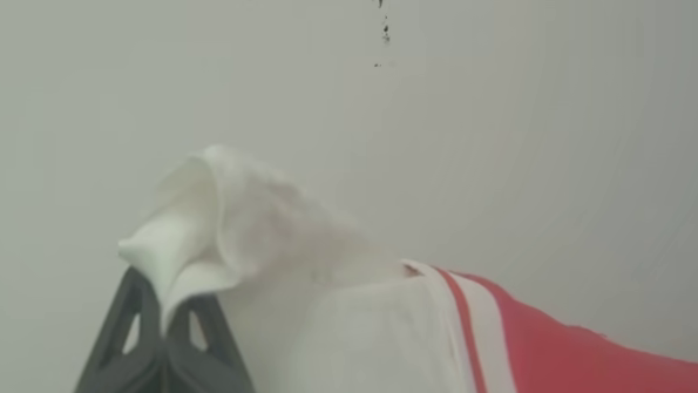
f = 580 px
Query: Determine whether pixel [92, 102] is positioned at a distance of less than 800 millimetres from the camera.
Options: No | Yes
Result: Yes
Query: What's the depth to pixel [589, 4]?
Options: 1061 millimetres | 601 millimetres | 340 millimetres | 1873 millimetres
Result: 601 millimetres
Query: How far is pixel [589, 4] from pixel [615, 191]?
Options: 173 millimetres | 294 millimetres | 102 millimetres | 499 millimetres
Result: 173 millimetres
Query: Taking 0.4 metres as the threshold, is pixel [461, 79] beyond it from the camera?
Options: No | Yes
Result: Yes
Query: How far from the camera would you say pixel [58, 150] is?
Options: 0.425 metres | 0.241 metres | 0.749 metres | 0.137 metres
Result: 0.425 metres
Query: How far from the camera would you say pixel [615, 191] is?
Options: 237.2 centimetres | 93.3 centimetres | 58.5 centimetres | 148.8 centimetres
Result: 58.5 centimetres
